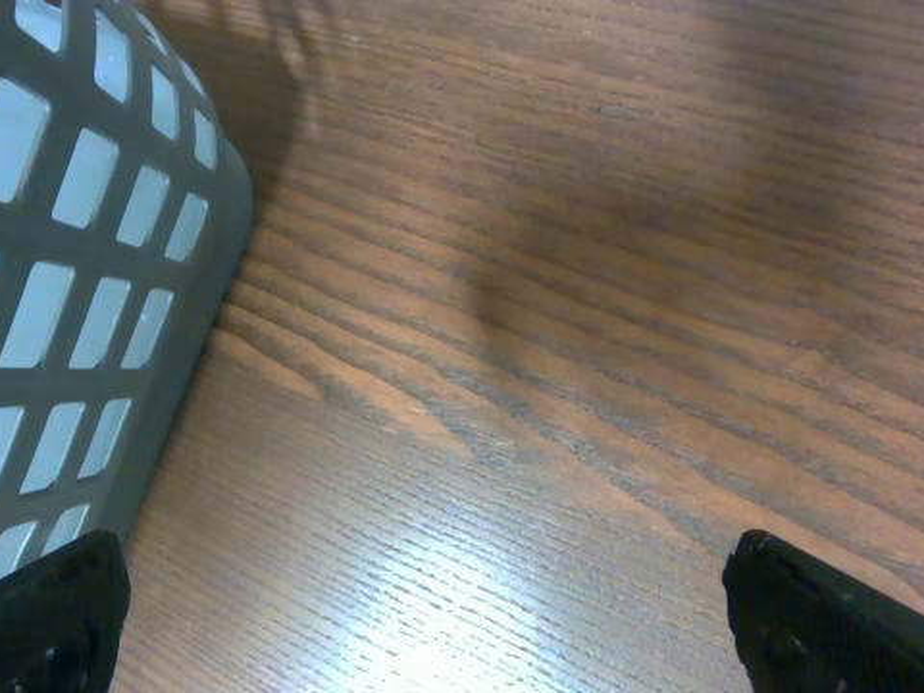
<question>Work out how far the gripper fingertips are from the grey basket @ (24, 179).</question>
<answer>4.1 in</answer>
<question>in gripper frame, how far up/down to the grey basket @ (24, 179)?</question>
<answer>up by 1.9 in</answer>
